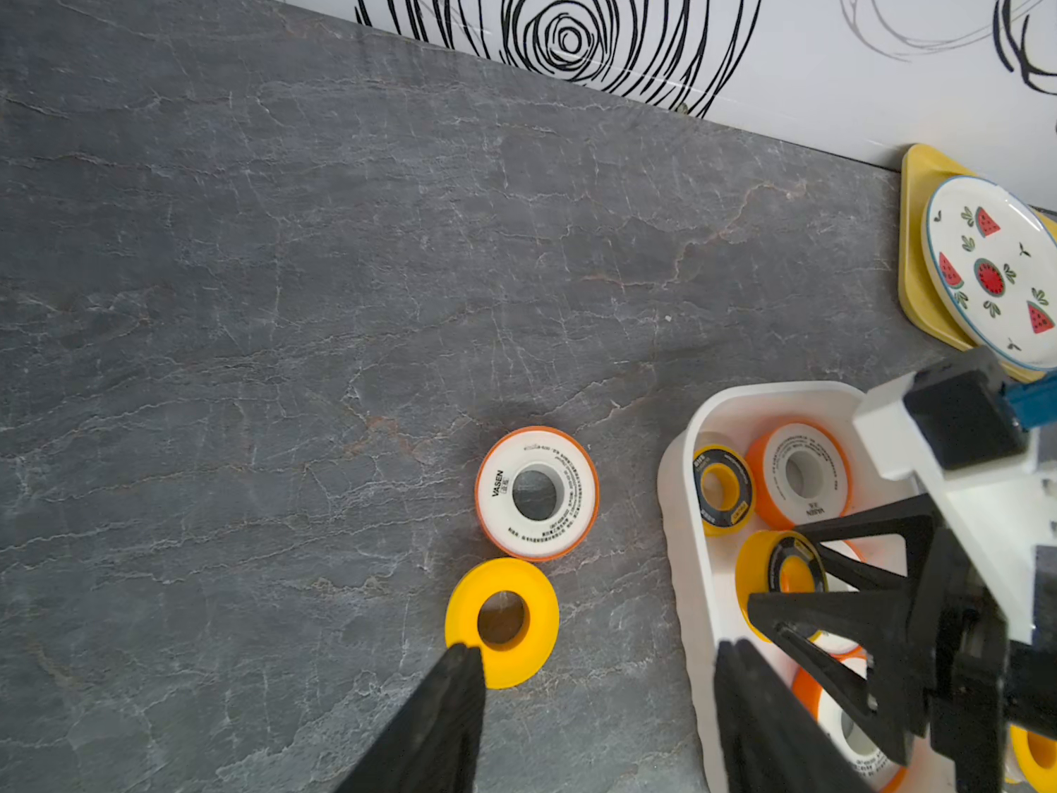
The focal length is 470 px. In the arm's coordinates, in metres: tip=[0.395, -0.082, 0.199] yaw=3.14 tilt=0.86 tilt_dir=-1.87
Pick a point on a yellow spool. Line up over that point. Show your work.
Yellow spool: pixel (515, 660)
Going straight down, the gripper lands at: (490, 607)
Offset right in the image ≈ 0.011 m
Offset up in the image ≈ -0.022 m
Image right, in the arm's axes = (cos(yaw), sin(yaw)) = (cos(3.14), sin(3.14)) = (-1.000, 0.002)
Image up, in the arm's axes = (-sin(yaw), cos(yaw)) = (-0.002, -1.000)
Move = offset right × image right + offset up × image up = 0.011 × (-1.000, 0.002) + (-0.022) × (-0.002, -1.000) = (-0.011, 0.022) m
Target = tip + move = (0.395, -0.082) + (-0.011, 0.022) = (0.384, -0.060) m
Distance to move = √((-0.011)² + 0.022²) = 0.025 m
Already lined up (within 0.02 m)? 0.025 ≥ 0.02, so no
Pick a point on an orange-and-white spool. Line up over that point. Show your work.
Orange-and-white spool: pixel (539, 448)
Going straight down, the gripper lands at: (490, 607)
Offset right in the image ≈ 0.020 m
Offset up in the image ≈ 0.081 m
Image right, in the arm's axes = (cos(yaw), sin(yaw)) = (cos(3.14), sin(3.14)) = (-1.000, 0.002)
Image up, in the arm's axes = (-sin(yaw), cos(yaw)) = (-0.002, -1.000)
Move = offset right × image right + offset up × image up = 0.020 × (-1.000, 0.002) + 0.081 × (-0.002, -1.000) = (-0.020, -0.081) m
Target = tip + move = (0.395, -0.082) + (-0.020, -0.081) = (0.375, -0.163) m
Distance to move = √((-0.020)² + (-0.081)²) = 0.083 m
Already lined up (within 0.02 m)? 0.083 ≥ 0.02, so no
